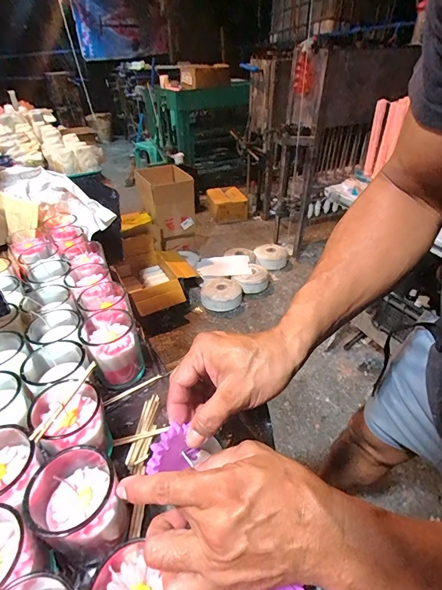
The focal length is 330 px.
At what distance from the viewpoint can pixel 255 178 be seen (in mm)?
2555

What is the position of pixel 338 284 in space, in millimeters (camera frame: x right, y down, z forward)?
(119, -11, 339)

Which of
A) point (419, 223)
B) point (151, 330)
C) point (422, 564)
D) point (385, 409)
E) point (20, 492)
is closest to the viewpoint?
point (422, 564)

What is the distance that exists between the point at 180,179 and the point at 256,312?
0.879 meters

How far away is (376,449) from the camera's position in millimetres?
659

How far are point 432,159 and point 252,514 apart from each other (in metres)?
0.328

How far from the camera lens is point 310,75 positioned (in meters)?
1.621

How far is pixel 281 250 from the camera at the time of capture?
6.669 feet

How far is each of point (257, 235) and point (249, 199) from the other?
1.269 feet

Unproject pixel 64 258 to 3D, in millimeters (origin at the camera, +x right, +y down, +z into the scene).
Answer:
(-286, -66, 610)

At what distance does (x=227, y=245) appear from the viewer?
2.237 m

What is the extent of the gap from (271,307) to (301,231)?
563mm

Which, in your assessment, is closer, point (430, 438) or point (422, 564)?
point (422, 564)

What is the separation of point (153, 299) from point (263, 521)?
1.423m

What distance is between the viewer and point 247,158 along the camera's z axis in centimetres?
246.3

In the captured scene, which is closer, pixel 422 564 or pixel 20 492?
pixel 422 564

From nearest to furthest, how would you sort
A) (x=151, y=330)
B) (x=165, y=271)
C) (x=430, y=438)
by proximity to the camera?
(x=430, y=438) → (x=151, y=330) → (x=165, y=271)

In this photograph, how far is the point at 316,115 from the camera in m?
1.710

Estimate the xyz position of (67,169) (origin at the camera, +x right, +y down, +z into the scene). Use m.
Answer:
(-0.579, -0.473, 1.265)

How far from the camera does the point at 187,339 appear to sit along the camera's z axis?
1565 millimetres

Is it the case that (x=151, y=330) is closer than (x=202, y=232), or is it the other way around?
(x=151, y=330)

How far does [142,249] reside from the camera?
1851mm

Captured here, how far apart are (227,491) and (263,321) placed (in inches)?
56.88
